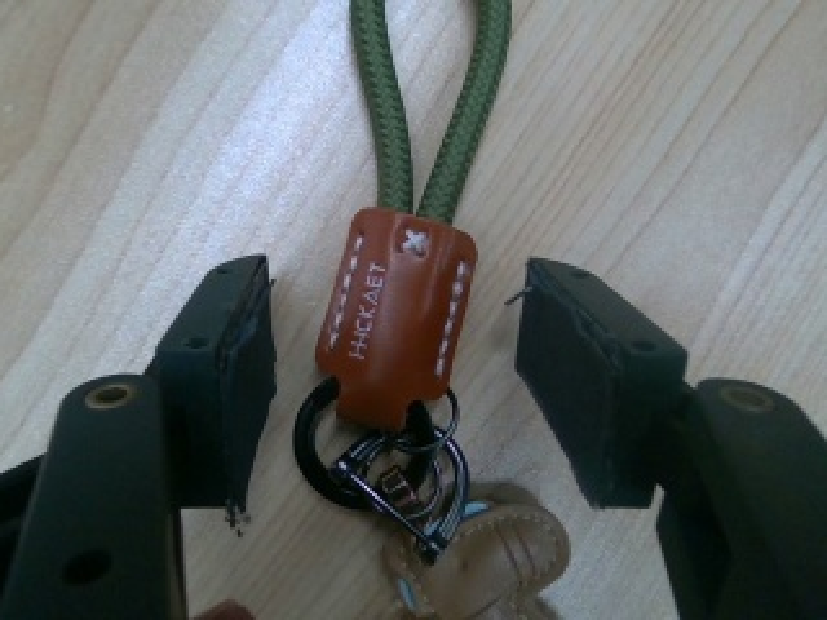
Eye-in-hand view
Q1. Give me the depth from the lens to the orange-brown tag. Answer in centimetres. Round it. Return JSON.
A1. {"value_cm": 10}

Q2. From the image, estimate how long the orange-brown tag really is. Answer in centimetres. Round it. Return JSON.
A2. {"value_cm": 4}

